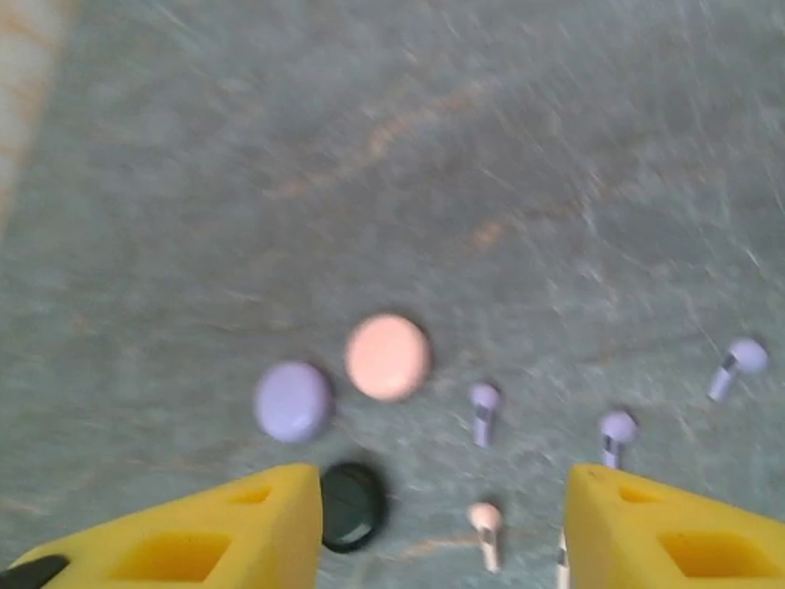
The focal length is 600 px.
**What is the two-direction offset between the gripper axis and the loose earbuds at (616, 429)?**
It's 8 centimetres to the right and 13 centimetres down.

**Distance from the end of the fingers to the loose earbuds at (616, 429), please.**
Distance is 22 centimetres.

